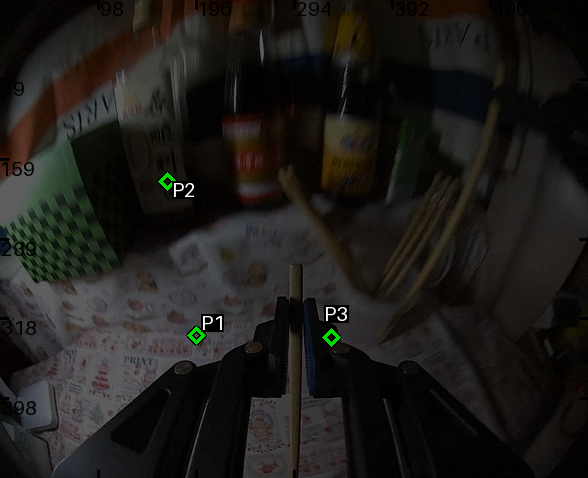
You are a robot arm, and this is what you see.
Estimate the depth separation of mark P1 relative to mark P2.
5.1 centimetres

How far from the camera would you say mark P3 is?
9.0 centimetres

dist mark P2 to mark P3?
23.7 centimetres

